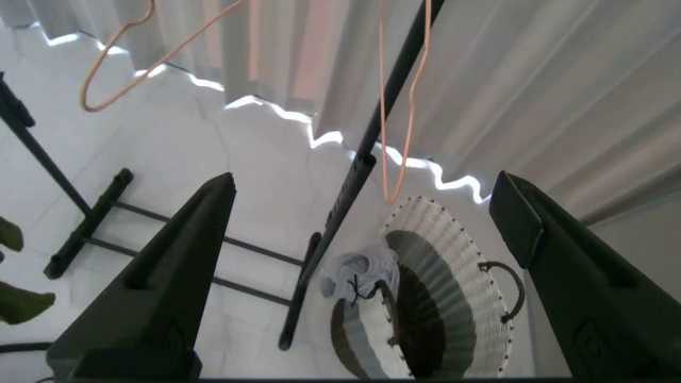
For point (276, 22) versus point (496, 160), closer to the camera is point (276, 22).
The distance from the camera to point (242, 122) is 1.47m.
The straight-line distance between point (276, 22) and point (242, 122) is 0.44m.
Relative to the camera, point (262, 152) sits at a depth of 1.42m.
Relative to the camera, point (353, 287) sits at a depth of 0.77m.
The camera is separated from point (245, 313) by 1.10m.
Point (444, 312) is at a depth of 1.04m.
